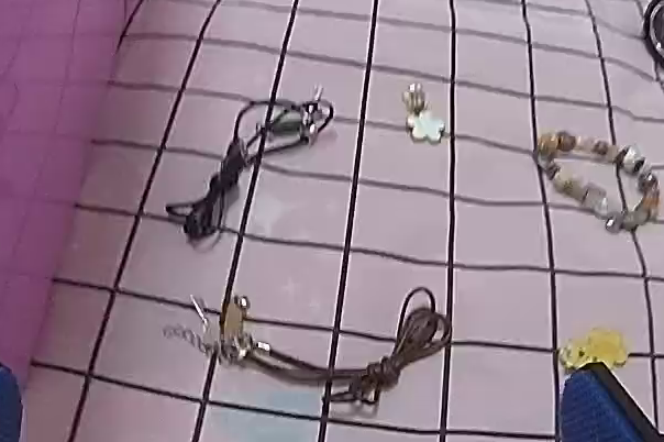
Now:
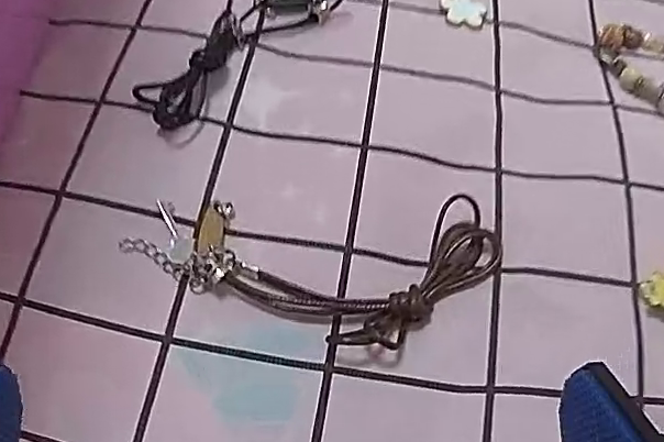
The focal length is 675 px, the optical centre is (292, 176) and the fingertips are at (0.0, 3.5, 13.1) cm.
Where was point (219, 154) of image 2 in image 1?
[235, 257]
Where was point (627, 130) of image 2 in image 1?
[555, 225]
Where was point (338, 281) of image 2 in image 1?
[329, 355]
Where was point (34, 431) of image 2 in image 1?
out of view
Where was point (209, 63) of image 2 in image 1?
[224, 183]
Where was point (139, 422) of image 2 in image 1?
out of view
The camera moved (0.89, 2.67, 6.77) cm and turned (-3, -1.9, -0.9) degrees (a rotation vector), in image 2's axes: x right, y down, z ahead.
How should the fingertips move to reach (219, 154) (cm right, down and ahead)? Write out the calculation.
In image 1: (235, 257)
Lens distortion: small
With the camera's turn undone = (235, 257) rotated by (3, 1.9, 0.9) degrees = (257, 220)
Disparity in y = 220 - 154 = 66 px
Pixels from centre = 220 - 176 = 44 px
Depth = (focal length · move down - pixels from centre · move ahead) / disparity = (675 · 2.67 - 44 · 6.77) / 66 = (1802.25 - 297.88) / 66 = 1504.37 / 66 = 22.8 cm
Right of the camera = (x - centre x) · depth / focal length = (219 - 292) · 22.8 / 675 = -2.5 cm
Down from the camera = (y - centre y) · depth / focal length = (154 - 176) · 22.8 / 675 = -0.7 cm
Offset = (right, down, depth) - fingertips = (-2.5, -0.7, 22.8) - (0.0, 3.5, 13.1) = (-2.5, -4.2, 9.7) cm
Between the fingers? no
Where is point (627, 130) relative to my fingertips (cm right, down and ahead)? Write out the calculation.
In image 1: (555, 225)
Lens distortion: too large to triangulate
Depth ≈ 23.0 cm
Right of the camera ≈ 12.5 cm
Down from the camera ≈ -1.7 cm
Offset = (right, down, depth) - fingertips = (12.5, -1.7, 23.0) - (0.0, 3.5, 13.1) = (12.5, -5.2, 9.9) cm
Between the fingers? no
